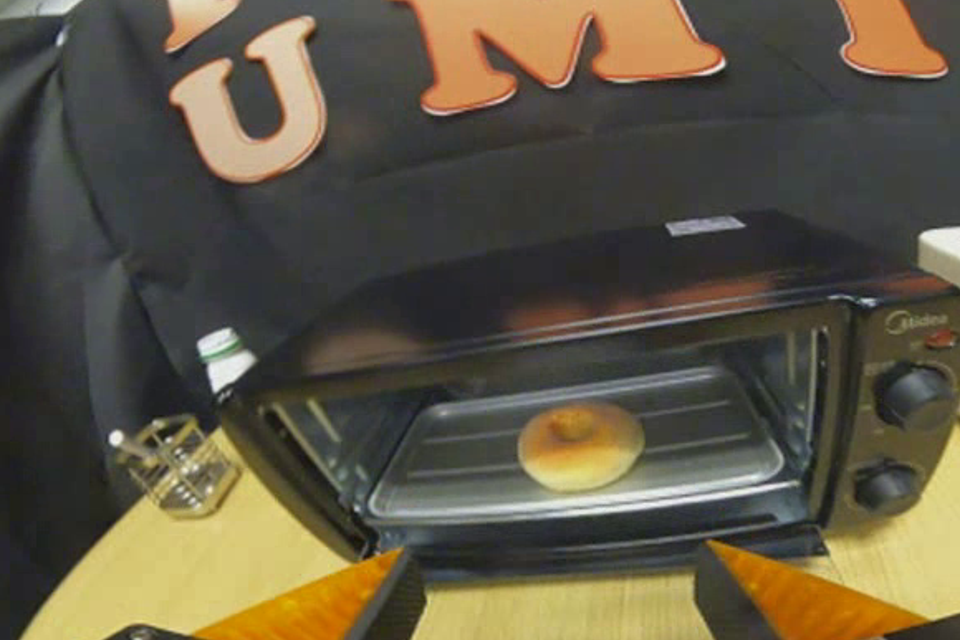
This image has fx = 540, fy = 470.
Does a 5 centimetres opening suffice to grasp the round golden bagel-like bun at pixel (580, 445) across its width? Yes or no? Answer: no
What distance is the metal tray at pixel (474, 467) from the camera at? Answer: 33 centimetres
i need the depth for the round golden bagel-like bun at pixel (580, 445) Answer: 30 centimetres
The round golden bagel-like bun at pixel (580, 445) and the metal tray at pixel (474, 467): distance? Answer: 8 centimetres
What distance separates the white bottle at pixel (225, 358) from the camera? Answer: 40 centimetres
